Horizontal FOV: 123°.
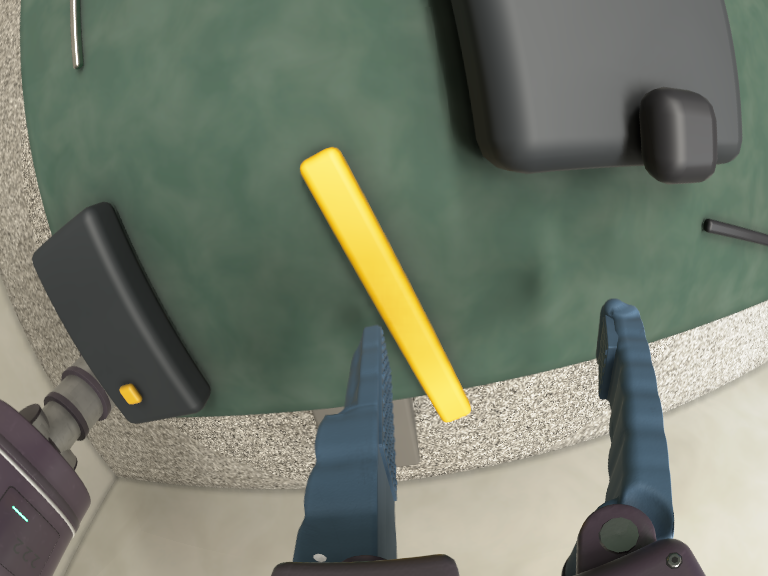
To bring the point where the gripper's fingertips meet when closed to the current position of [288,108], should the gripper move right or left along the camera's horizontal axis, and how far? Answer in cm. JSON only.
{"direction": "left", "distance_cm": 5.9}

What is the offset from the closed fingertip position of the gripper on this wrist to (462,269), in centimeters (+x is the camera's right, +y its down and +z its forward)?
(5.0, -4.8, 3.5)

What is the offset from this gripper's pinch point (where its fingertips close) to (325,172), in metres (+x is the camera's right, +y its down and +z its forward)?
(-0.035, -0.100, -0.009)

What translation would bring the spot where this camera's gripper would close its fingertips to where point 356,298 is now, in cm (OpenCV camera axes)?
(-2.1, -2.9, 4.2)

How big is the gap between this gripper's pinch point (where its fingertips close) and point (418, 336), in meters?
0.040

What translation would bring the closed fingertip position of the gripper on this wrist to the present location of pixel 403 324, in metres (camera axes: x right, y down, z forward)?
(0.011, -0.012, 0.030)

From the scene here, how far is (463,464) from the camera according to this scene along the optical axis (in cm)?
137.4

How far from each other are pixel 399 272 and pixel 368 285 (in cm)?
2.1

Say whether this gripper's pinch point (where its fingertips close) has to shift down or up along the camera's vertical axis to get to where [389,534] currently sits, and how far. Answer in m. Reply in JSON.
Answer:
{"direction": "down", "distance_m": 0.042}

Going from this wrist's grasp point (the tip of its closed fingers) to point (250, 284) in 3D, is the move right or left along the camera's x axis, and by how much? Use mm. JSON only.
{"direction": "left", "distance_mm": 95}

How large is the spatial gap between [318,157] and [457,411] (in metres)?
0.206

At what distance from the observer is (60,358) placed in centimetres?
116.5

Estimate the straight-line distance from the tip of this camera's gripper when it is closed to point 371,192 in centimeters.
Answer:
9.6

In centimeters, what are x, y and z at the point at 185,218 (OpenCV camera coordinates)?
(-13.6, -4.8, 21.7)

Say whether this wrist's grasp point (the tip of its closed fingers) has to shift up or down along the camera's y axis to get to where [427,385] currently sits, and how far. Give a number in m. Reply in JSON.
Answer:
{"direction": "down", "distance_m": 0.034}

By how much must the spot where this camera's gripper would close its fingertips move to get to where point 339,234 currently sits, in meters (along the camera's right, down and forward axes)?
(-0.028, -0.067, 0.006)

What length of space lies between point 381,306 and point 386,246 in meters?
0.039

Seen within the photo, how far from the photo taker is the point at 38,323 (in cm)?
109.3

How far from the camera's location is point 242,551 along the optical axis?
1.126 m

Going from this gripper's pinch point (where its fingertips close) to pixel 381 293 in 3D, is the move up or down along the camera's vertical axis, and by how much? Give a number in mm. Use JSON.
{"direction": "up", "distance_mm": 32}
